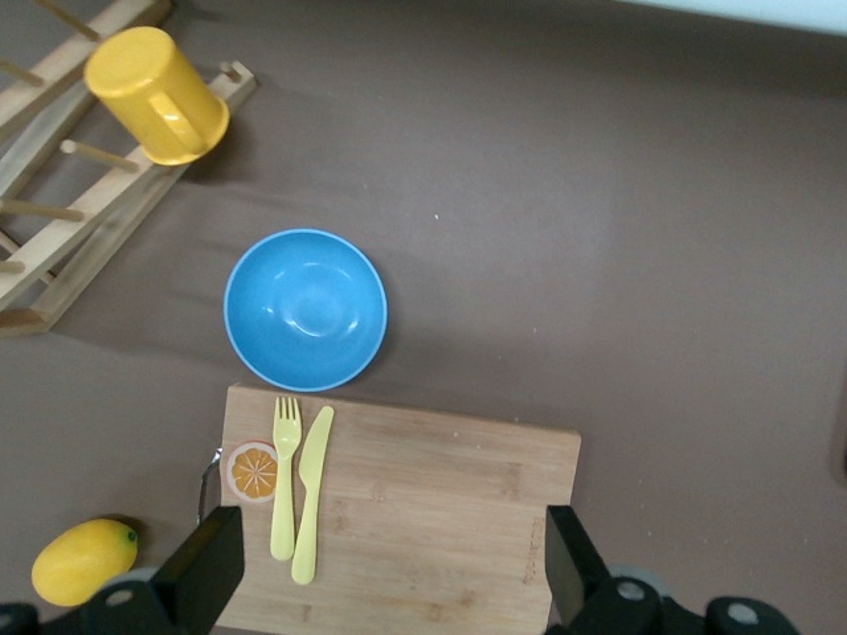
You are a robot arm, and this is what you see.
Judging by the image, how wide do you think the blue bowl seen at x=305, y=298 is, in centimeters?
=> Maybe 13.4 cm.
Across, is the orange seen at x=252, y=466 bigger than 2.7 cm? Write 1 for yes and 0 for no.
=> 1
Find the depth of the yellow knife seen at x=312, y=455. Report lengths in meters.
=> I'd say 0.471 m.
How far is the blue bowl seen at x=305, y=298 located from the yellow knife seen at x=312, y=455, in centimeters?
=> About 14.5 cm.
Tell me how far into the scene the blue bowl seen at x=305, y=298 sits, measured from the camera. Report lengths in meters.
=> Maybe 0.459 m.
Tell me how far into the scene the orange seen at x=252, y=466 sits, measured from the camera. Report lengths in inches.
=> Somewhere near 18.6 in.
